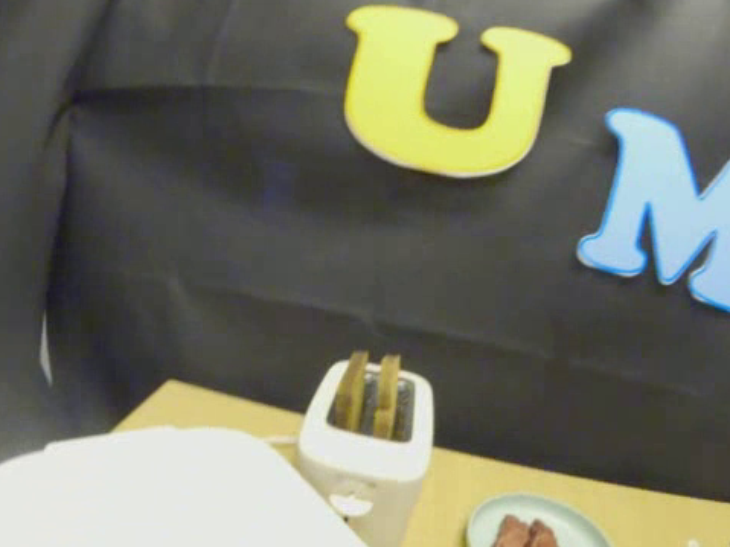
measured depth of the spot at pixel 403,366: 32 inches
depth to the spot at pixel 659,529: 23 inches
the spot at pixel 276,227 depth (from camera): 31 inches
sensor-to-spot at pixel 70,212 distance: 32 inches
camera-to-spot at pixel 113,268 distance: 33 inches
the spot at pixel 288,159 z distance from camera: 30 inches
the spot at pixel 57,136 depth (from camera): 30 inches
